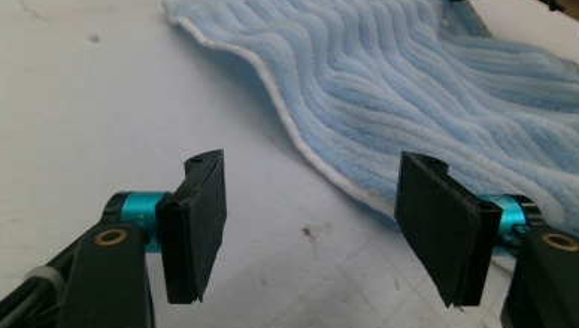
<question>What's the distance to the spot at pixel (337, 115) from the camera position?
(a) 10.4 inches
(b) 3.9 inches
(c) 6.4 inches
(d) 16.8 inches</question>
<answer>c</answer>
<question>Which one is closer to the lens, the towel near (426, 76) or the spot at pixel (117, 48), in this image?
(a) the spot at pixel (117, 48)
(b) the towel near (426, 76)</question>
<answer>a</answer>
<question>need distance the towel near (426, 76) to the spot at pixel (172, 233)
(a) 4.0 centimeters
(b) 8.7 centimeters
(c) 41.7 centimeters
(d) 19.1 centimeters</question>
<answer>d</answer>
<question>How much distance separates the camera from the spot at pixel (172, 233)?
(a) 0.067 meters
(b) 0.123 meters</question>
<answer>a</answer>
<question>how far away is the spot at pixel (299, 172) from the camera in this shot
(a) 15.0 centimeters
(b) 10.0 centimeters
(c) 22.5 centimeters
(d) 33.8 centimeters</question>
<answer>a</answer>
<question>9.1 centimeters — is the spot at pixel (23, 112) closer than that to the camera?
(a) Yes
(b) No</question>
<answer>b</answer>
